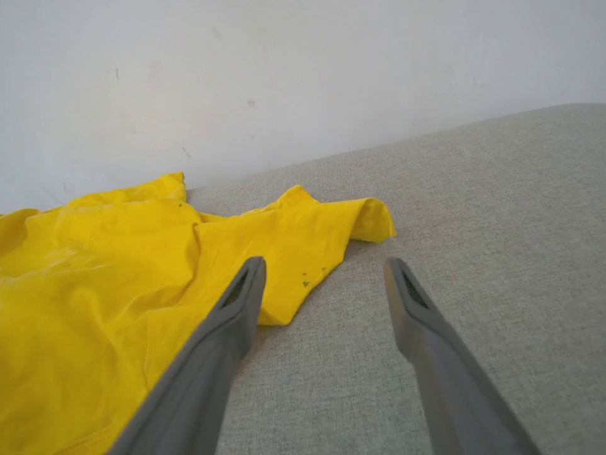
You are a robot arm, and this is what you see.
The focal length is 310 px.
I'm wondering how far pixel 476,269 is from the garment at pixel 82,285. Just about 10.0 inches.
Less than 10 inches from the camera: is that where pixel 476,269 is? Yes.
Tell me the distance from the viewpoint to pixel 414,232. Estimated at 8.5 inches.
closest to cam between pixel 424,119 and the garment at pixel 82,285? The closer one is the garment at pixel 82,285.
